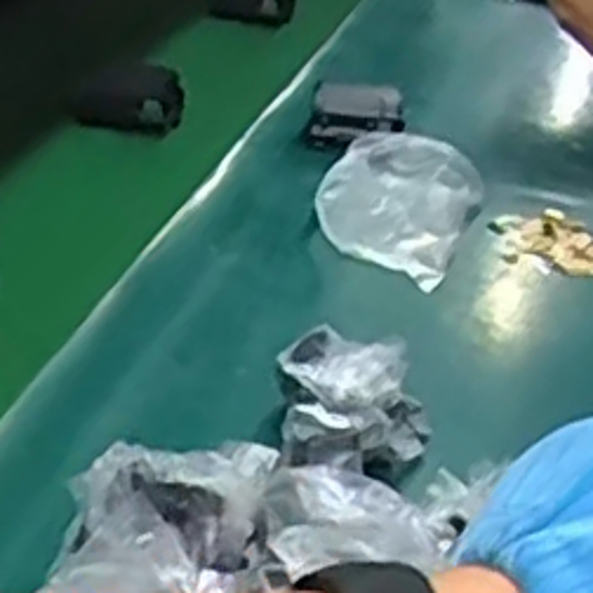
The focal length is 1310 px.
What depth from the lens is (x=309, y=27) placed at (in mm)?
1269

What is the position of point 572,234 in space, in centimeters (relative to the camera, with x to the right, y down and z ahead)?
(18.9, -4.2, 89.6)

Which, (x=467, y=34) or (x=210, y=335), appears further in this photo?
(x=467, y=34)

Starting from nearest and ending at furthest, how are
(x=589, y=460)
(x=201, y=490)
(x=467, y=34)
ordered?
(x=589, y=460)
(x=201, y=490)
(x=467, y=34)

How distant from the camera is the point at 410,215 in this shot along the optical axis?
866mm

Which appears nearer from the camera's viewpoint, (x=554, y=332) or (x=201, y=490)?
(x=201, y=490)

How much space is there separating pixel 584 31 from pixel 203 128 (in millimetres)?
331

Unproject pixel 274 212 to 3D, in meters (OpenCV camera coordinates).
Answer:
(-0.015, -0.055, 0.869)

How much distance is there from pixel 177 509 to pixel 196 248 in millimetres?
314

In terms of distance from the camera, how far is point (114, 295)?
74.2 centimetres

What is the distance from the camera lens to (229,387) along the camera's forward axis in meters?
0.72

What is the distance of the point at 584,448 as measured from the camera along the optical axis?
0.32 m

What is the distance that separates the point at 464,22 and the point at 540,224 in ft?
1.67

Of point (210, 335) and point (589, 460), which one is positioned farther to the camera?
point (210, 335)

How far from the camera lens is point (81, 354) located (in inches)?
27.47

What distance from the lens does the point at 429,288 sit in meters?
0.81

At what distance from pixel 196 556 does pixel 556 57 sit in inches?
33.97

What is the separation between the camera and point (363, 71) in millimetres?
1208

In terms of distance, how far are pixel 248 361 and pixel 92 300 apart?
0.10 metres

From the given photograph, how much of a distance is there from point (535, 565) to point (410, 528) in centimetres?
23.3

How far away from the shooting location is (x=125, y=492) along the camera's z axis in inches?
20.03

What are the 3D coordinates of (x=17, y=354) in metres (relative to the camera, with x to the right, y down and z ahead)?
(-0.150, 0.031, 0.708)

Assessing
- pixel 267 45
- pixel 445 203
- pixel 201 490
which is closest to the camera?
pixel 201 490
